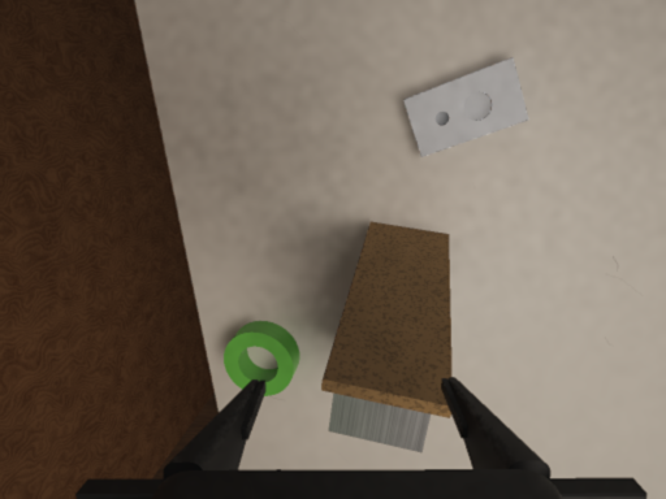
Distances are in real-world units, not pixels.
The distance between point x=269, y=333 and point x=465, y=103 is 20.8 cm.
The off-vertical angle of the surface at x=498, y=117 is 90 deg.
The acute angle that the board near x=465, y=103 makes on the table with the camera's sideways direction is 21 deg.
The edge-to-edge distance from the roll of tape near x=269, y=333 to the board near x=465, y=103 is 16.6 cm.
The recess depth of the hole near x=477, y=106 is 0.3 cm.
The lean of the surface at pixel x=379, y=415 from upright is 90 deg.
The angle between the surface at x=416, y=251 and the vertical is 12 deg.
